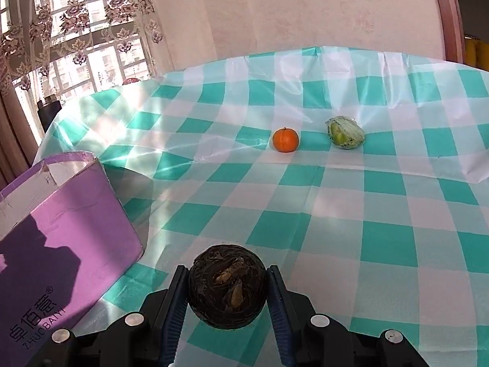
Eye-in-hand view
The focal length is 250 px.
1. Determine whether the box or the dark brown round fruit is closer to the camera.
the dark brown round fruit
2. What would you say the width of the small mandarin is?
4.8 cm
